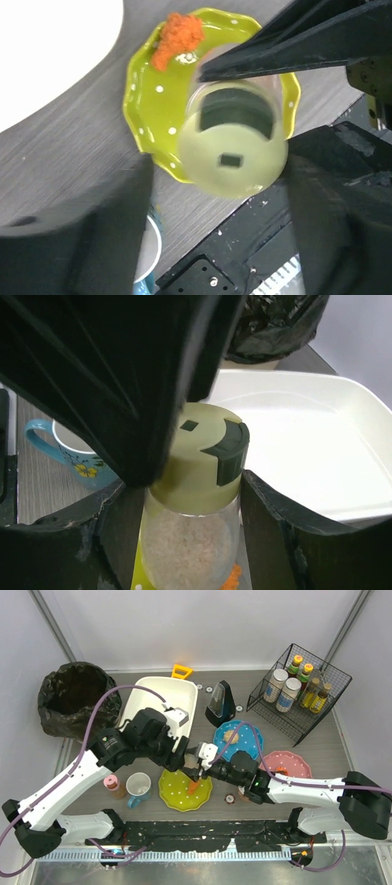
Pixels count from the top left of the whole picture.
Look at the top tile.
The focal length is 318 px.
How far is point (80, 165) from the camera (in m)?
0.362
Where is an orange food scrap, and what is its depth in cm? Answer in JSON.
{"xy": [176, 37], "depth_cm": 31.1}
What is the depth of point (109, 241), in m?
0.084
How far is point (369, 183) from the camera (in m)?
0.138
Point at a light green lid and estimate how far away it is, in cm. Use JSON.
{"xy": [235, 137], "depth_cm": 12.9}
